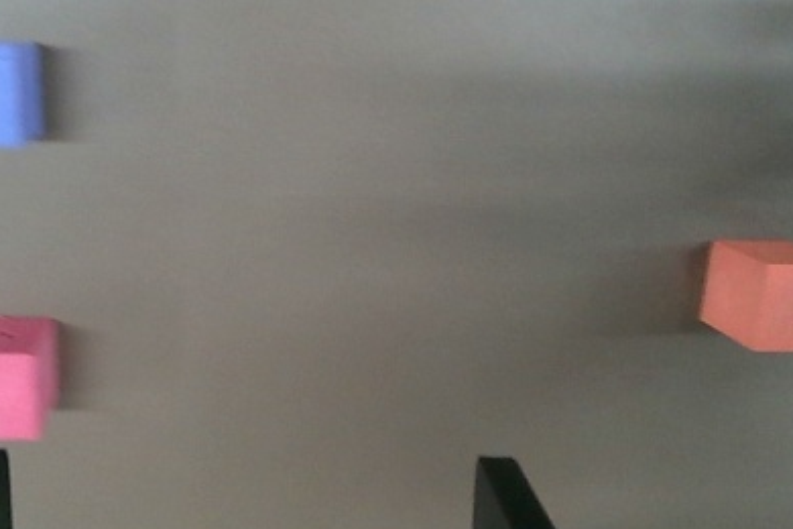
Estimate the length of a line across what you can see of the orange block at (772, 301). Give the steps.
Physical size ≈ 8.0 cm
Endpoints: (765, 350), (781, 241)
Size in pixels = √((781 - 765)² + (350 - 241)²) = 110 px
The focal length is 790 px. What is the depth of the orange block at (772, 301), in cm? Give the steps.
Depth = focal length × physical size / size in pixels = 790 × 8.0 / 110 = 57.5 cm
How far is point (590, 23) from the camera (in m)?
0.529
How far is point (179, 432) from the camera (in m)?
0.572
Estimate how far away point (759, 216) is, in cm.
57.4
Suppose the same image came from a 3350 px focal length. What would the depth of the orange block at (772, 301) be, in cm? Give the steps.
Depth = focal length × physical size / size in pixels = 3350 × 8.0 / 110 = 243.6 cm
